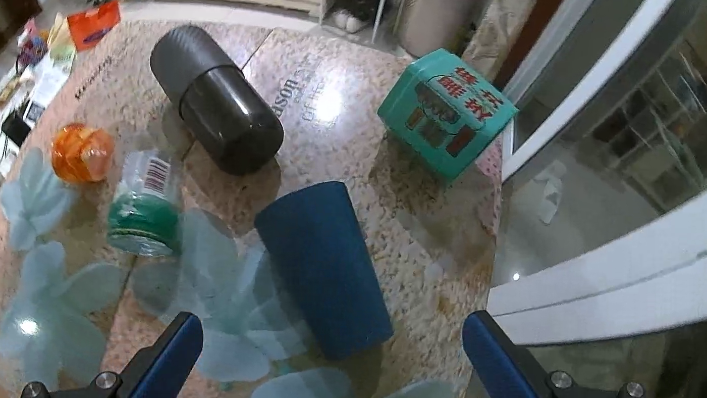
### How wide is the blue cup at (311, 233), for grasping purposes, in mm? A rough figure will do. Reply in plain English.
Looks like 62 millimetres.

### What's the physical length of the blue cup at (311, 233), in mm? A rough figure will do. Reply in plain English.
Roughly 115 millimetres at its longest.

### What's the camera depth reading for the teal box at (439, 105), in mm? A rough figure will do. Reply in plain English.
The depth is 223 millimetres.

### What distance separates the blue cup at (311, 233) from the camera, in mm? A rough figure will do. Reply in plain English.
That's 200 millimetres.

